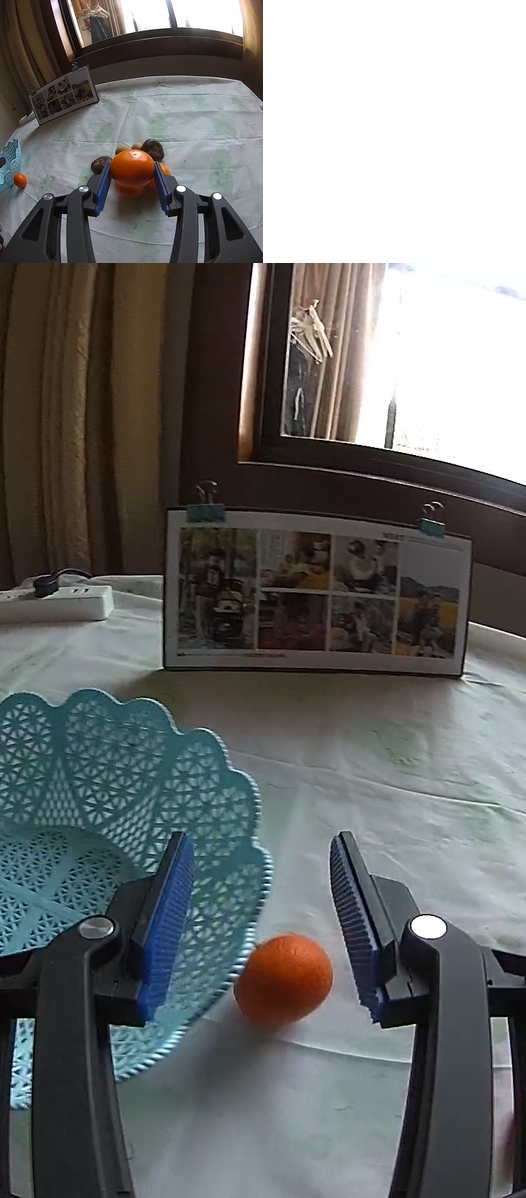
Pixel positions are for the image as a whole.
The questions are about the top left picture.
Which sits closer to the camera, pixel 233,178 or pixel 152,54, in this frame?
Pixel 233,178
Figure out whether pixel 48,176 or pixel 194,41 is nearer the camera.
Pixel 48,176
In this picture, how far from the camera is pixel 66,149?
11.0 inches
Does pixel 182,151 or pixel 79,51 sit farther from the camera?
Pixel 79,51
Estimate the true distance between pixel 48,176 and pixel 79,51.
36.3 inches
